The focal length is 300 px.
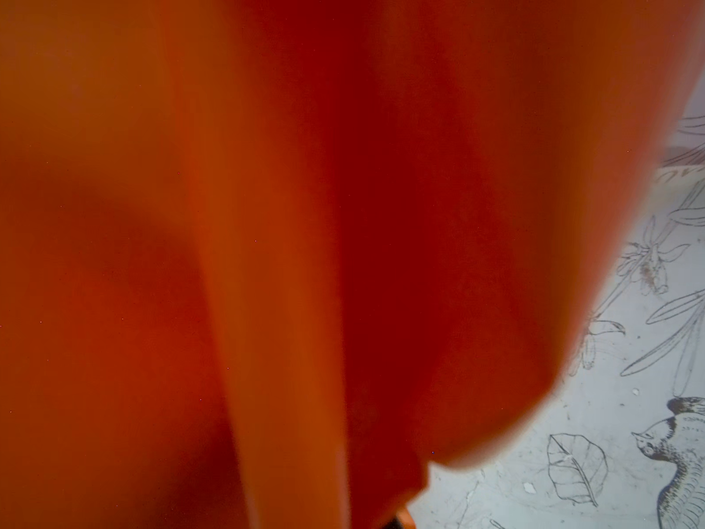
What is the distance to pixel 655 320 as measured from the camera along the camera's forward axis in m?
0.173

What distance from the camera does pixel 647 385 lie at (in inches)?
6.93

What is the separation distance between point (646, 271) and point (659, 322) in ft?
0.091

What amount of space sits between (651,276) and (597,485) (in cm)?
11.0

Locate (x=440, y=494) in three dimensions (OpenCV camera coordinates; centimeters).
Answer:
(4.4, 11.0, 15.9)

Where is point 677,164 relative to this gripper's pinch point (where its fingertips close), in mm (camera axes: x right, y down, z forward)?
(177, -97, 72)

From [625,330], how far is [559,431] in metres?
0.061

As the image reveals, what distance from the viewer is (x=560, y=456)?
0.558 ft

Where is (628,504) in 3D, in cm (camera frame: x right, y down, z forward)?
(15.4, 12.6, 18.1)

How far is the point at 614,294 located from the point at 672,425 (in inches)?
3.23

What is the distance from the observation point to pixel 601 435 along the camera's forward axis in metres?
0.174

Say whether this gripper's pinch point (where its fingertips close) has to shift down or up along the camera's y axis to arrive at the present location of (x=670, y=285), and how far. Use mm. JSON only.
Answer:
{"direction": "up", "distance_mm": 38}

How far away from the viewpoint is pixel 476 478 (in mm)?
162

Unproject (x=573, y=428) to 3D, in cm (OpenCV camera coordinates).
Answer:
(11.7, 8.2, 17.0)

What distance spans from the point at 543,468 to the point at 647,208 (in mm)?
139

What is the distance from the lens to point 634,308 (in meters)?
0.170

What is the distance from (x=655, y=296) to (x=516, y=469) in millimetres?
114

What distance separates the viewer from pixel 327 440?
0.110 m

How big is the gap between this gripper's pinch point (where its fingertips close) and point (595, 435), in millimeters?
163

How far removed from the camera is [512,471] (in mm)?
165

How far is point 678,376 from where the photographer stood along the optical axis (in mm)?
179
